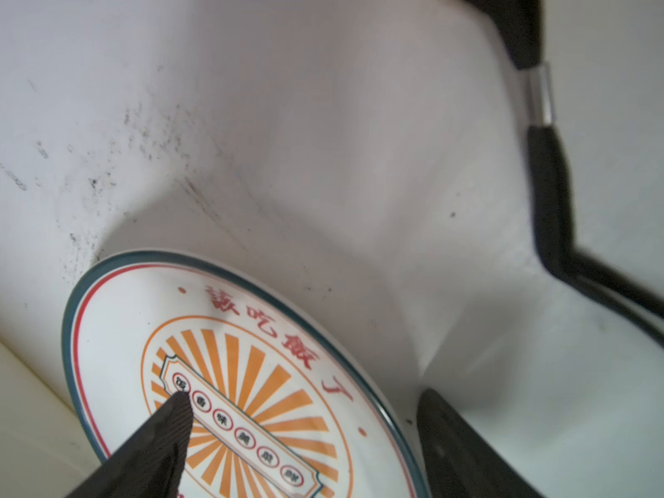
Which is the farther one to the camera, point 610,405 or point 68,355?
point 68,355

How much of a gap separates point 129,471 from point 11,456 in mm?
165

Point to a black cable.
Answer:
(554, 173)

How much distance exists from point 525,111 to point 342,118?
1.66 inches

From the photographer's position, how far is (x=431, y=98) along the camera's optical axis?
0.071 metres

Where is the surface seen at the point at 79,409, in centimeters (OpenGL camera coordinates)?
(-15.7, -9.3, -15.8)

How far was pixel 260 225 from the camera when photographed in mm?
96

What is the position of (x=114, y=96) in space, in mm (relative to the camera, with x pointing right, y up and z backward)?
(-83, 54, -97)

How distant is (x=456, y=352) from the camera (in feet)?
0.296

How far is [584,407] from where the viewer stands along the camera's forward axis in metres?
0.085

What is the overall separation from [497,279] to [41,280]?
0.729 feet

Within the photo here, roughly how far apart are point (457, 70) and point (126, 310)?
0.156m

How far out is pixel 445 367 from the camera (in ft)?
0.304

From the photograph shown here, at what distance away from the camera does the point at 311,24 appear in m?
0.073

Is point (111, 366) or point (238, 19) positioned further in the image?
point (111, 366)

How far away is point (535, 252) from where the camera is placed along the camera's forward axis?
7.6 cm

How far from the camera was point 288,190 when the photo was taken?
0.089 metres

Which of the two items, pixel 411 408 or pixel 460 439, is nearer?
pixel 460 439
